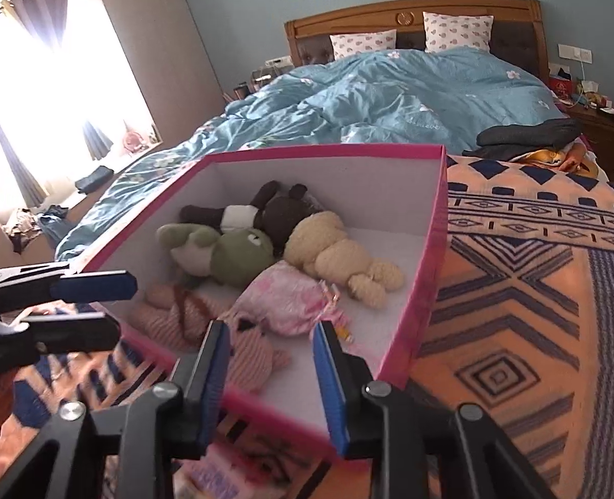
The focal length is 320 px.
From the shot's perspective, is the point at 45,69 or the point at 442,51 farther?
the point at 45,69

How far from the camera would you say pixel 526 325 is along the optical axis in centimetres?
21.2

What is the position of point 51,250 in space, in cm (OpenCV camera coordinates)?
(-173.3, 0.1, 164.5)

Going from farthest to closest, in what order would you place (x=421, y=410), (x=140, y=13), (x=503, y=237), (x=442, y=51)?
(x=140, y=13)
(x=442, y=51)
(x=503, y=237)
(x=421, y=410)

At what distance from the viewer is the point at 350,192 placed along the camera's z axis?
323 mm

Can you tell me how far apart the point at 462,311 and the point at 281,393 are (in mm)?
164

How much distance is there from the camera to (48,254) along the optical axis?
1622mm

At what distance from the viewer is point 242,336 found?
0.216 metres

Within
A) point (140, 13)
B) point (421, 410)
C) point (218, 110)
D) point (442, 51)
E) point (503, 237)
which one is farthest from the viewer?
point (218, 110)

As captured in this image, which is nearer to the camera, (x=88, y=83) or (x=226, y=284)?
(x=226, y=284)

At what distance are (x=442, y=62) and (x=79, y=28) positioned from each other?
2.596 metres

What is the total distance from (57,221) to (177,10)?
6.861 ft

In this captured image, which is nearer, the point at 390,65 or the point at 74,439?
the point at 74,439

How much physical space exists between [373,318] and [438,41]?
1.744 meters

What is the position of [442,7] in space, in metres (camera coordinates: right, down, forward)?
(0.852, -1.407, 1.333)

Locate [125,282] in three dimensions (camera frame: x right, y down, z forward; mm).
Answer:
(-108, 20, 166)

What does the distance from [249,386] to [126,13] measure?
2.826 m

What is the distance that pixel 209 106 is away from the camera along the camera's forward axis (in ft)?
8.609

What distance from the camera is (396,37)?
1573 millimetres

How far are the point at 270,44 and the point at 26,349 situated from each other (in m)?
2.670

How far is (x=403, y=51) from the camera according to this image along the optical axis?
128.6 cm

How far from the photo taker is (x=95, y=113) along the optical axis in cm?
195.4

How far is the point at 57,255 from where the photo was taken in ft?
3.010
